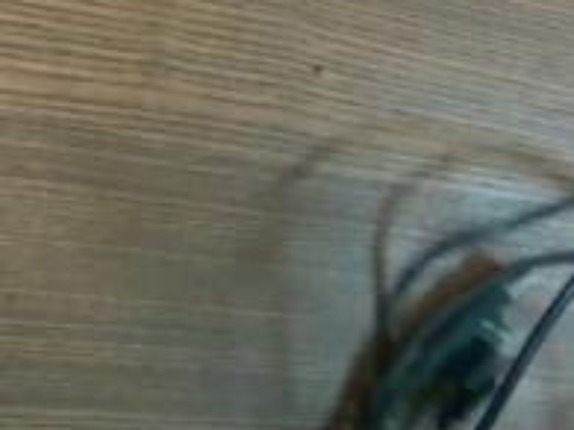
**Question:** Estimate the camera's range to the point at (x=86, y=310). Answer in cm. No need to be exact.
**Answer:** 27

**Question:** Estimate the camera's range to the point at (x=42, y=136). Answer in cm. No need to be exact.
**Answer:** 26

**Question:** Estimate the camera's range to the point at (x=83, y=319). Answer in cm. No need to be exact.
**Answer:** 27

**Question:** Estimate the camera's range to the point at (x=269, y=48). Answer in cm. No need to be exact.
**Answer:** 29

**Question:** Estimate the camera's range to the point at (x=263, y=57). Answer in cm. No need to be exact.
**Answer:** 29

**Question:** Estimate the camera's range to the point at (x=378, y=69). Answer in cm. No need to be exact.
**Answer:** 31

